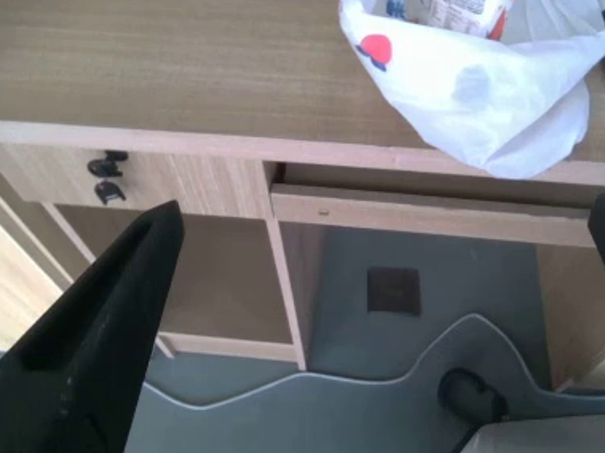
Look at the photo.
Prompt: Depth of the spot at pixel 336,361 from the viewer in inches?
Response: It's roughly 42.8 inches from the lens.

Prompt: What's the range from the camera to the spot at pixel 572,251 in inches?
Response: It's about 38.8 inches away.

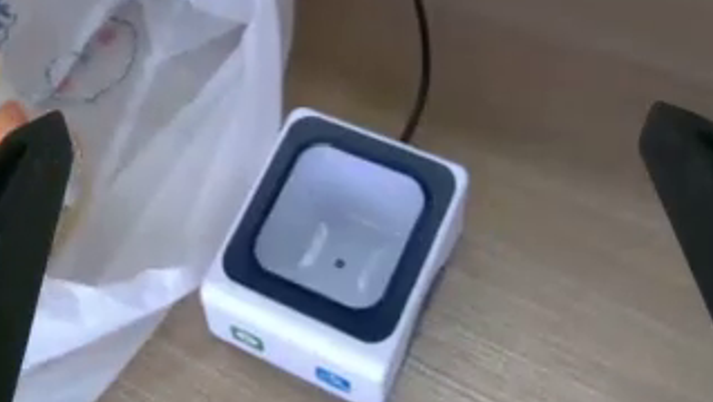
Prompt: Depth of the spot at pixel 526,141 from the viewer in inches?
Response: It's roughly 17.1 inches from the lens.

Prompt: What's the range from the camera to the spot at pixel 450,68 in inches?
Response: It's about 18.1 inches away.

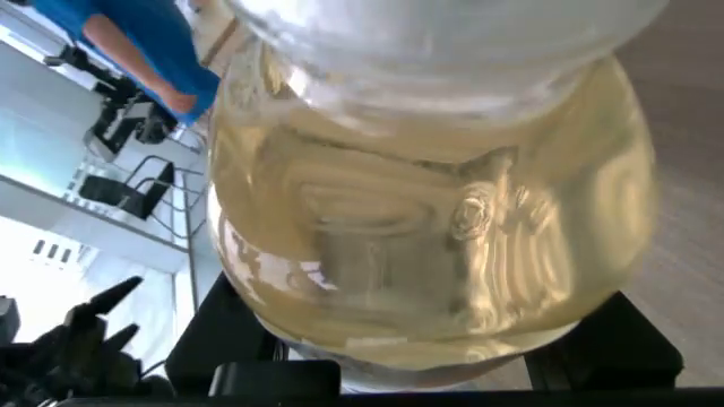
Prompt: Depth of the spot at pixel 697,224 from the viewer in inches?
Response: It's roughly 12.1 inches from the lens.

Prompt: What's the range from the camera to the spot at pixel 692,201 in inches?
Response: It's about 12.4 inches away.

